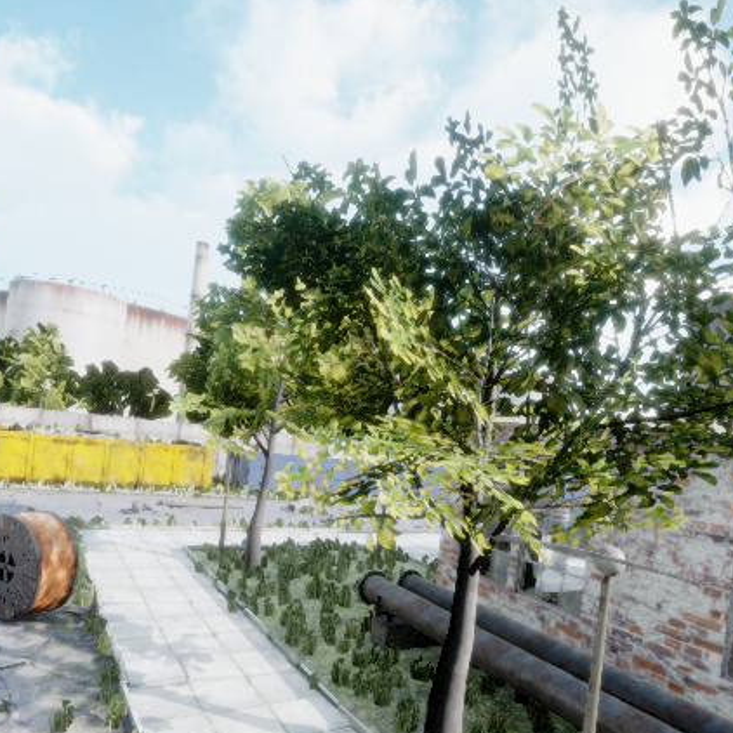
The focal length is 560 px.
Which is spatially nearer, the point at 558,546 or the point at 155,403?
the point at 558,546

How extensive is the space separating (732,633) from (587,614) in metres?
2.51

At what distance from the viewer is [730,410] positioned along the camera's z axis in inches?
194

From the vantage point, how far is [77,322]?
60.6 m

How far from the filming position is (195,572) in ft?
48.0

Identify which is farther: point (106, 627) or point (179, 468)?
point (179, 468)

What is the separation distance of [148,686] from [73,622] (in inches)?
124

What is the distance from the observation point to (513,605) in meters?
12.5

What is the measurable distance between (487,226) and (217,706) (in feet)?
25.2

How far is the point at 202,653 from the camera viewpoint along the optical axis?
30.8ft

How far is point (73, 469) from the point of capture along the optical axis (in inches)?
1069

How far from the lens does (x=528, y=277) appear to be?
488cm

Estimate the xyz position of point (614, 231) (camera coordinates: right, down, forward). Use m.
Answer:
(1.81, -0.95, 4.52)

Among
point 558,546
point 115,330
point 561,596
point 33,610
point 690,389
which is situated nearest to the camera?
point 690,389

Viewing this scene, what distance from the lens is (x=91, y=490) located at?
26144 millimetres

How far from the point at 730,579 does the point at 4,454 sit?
94.8 feet

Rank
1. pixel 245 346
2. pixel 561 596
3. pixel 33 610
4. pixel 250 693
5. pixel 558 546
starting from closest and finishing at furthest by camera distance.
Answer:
pixel 558 546 → pixel 250 693 → pixel 33 610 → pixel 561 596 → pixel 245 346

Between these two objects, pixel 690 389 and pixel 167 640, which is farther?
pixel 167 640

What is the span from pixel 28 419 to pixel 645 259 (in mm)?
36398

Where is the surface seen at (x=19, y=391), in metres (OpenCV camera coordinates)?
(-22.41, 1.70, 33.89)

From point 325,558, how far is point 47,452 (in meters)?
17.3

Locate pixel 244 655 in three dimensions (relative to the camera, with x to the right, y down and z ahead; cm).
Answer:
(-231, 546, 965)

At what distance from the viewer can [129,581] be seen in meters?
13.1
